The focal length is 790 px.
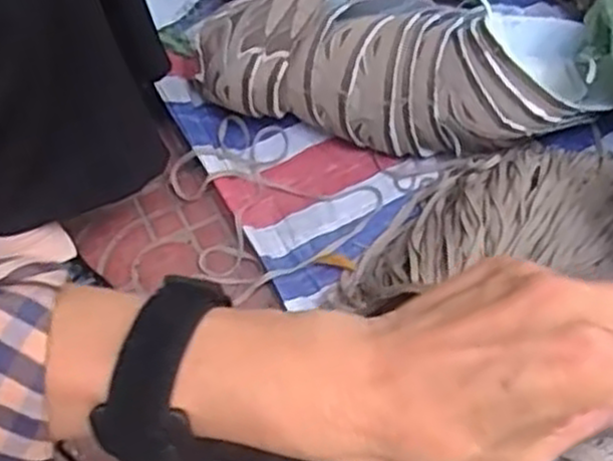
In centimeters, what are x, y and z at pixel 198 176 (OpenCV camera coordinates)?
(-13.9, -7.0, 102.1)

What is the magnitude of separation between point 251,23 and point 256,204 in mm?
222

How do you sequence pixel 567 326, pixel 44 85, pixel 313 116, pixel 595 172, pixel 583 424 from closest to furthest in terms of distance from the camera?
1. pixel 567 326
2. pixel 583 424
3. pixel 44 85
4. pixel 595 172
5. pixel 313 116

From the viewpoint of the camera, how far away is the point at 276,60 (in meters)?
0.941

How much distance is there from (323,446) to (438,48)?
77.3 cm

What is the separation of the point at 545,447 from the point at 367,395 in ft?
0.216

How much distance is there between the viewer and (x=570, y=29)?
105.8cm

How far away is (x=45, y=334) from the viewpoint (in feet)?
0.862

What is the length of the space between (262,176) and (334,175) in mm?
96

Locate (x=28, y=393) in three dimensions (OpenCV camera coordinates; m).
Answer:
(-0.088, 0.051, 0.257)

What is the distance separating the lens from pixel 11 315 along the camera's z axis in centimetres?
26.3

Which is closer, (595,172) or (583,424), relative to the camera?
(583,424)

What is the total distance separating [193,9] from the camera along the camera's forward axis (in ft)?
3.958

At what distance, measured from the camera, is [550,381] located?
241 mm

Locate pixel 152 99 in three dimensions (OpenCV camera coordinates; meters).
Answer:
(-0.195, -0.166, 1.011)

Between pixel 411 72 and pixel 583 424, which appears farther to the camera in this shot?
pixel 411 72

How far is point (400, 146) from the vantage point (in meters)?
1.004

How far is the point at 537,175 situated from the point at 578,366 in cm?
66.4

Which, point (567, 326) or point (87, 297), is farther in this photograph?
point (87, 297)

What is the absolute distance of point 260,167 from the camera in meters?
1.025

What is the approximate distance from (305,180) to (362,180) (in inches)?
2.95

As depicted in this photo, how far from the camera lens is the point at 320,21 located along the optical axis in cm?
94.7

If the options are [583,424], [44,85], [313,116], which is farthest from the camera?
[313,116]
